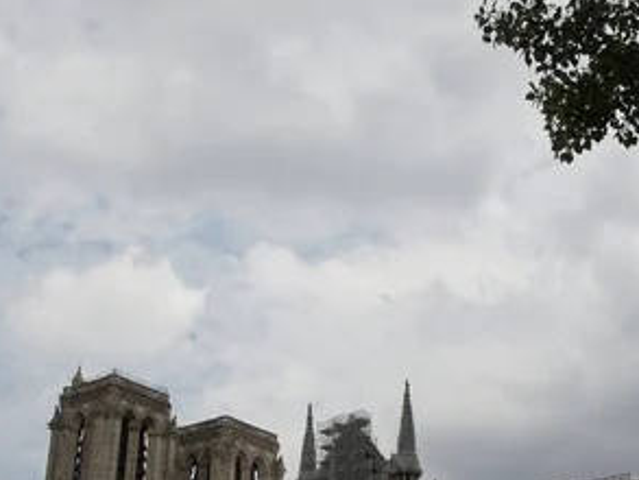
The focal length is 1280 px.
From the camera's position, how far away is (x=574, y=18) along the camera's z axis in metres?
15.9

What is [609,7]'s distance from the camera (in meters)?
15.9

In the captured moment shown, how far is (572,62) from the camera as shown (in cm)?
1606

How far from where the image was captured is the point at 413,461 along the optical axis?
6961 cm

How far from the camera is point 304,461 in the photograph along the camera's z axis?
7761 cm

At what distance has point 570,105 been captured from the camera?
1592cm

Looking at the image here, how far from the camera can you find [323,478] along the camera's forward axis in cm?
7314

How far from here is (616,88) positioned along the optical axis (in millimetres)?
15876

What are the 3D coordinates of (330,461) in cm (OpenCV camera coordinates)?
(62, 1263, 7264)

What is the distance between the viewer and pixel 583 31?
15.9 m
